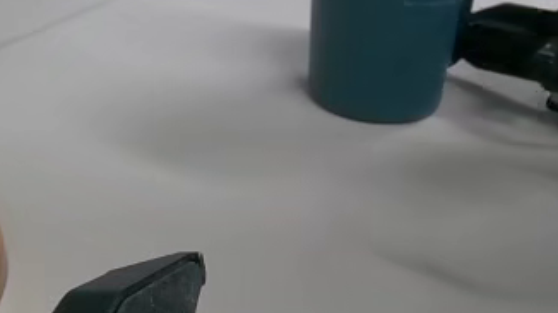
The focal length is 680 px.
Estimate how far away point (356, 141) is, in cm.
33.4
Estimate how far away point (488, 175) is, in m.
0.321
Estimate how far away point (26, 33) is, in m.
0.389
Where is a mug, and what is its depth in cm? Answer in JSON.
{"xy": [382, 16], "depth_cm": 31.7}
